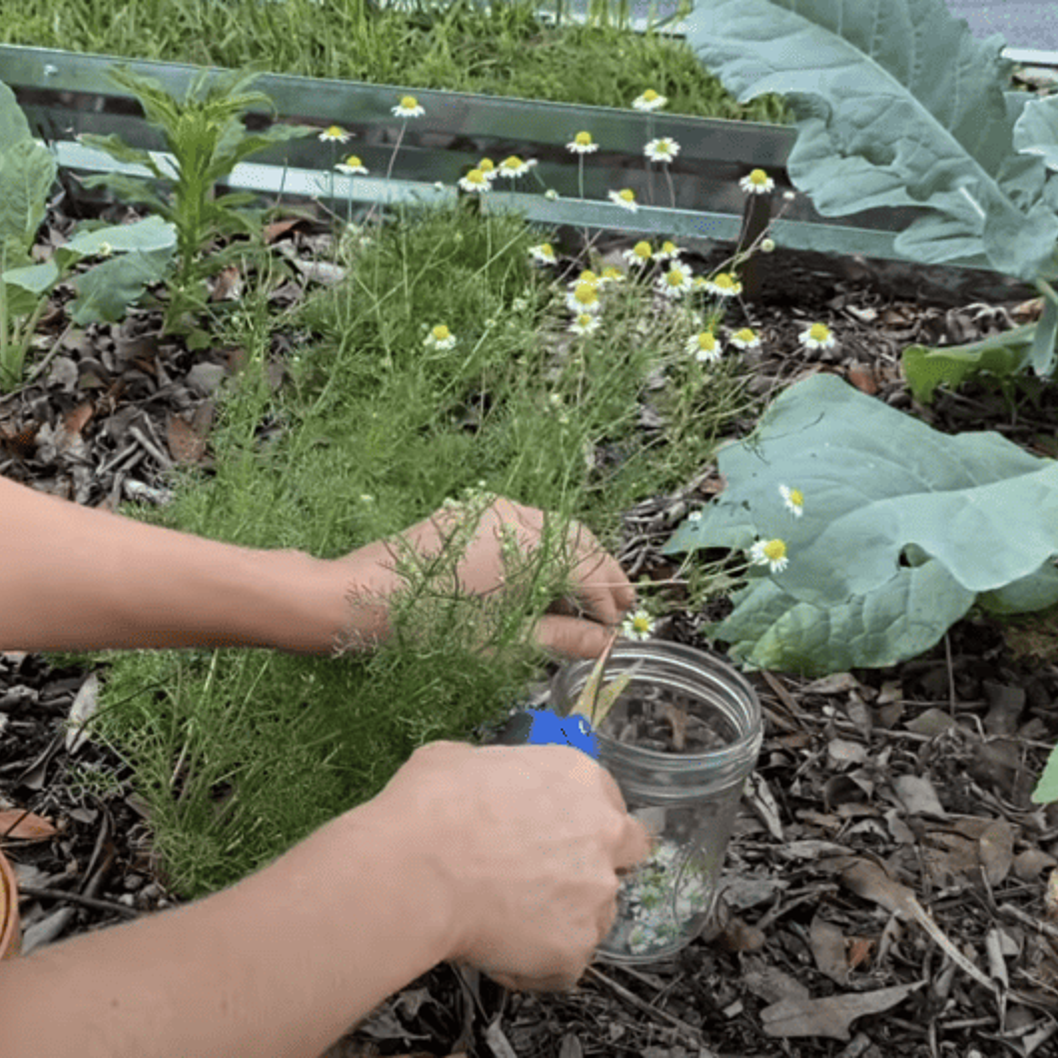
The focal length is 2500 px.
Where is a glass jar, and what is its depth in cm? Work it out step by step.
Position in the image: (671, 781)
Opposite edges: (671, 645), (671, 953)
Size in pixels = 953 - 645 = 308 px
Physical size ≈ 12.2 cm
Depth = focal length · physical size / size in pixels = 2500 · 12.2 / 308 = 99.0 cm
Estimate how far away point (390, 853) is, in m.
0.786
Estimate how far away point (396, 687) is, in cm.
96.1
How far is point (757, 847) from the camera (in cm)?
109.9
